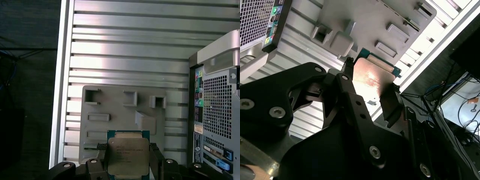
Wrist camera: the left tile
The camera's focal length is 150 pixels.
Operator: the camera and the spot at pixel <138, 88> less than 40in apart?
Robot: yes
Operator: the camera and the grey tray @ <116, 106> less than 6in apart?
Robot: no
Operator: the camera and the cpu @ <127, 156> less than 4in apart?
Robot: no
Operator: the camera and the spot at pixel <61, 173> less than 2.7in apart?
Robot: no
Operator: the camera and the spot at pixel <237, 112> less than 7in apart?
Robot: no
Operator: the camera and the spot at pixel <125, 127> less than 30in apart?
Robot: yes
